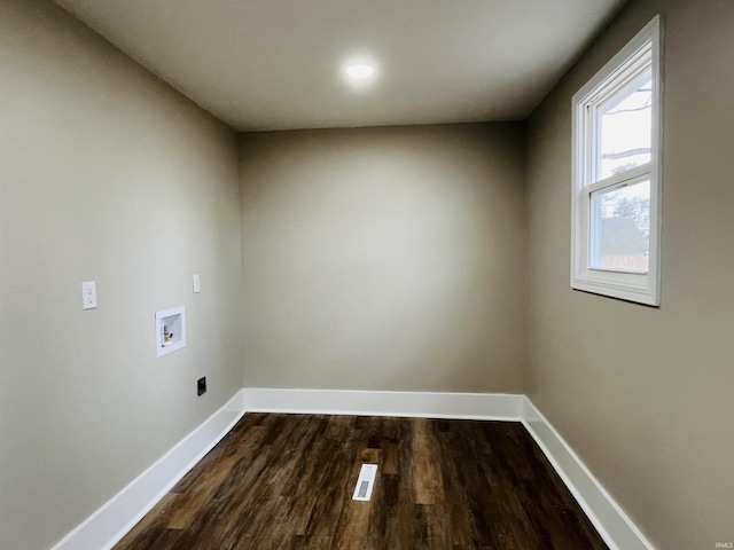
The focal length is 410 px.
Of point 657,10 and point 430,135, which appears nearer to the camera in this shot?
point 657,10

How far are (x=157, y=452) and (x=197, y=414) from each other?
1.46 ft

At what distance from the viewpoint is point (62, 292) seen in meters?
1.67

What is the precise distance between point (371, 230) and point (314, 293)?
0.70 m

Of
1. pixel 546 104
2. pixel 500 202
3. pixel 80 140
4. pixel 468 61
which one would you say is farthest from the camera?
pixel 500 202

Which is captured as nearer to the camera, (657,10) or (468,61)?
(657,10)

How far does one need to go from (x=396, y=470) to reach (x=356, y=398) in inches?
38.4

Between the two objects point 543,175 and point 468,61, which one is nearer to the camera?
point 468,61

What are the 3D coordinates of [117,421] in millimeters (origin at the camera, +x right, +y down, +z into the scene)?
(-1212, 710, 1994)

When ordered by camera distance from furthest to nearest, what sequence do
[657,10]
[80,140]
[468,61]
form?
[468,61]
[80,140]
[657,10]

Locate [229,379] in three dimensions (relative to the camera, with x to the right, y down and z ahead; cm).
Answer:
(-109, 84, 327)

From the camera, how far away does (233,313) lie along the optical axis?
3318 mm

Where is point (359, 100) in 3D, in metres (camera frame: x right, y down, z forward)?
(-0.05, -1.16, 2.73)

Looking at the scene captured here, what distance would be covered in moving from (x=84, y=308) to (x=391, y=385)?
230 cm

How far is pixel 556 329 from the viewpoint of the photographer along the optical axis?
8.41ft

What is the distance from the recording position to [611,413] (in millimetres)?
1867

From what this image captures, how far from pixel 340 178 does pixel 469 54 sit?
150cm

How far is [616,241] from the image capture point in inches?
76.9

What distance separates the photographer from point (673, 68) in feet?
4.62

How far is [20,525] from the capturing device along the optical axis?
4.90ft

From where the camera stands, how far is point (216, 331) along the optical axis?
9.89 feet

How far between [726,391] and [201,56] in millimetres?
2550

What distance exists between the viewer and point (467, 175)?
10.7ft
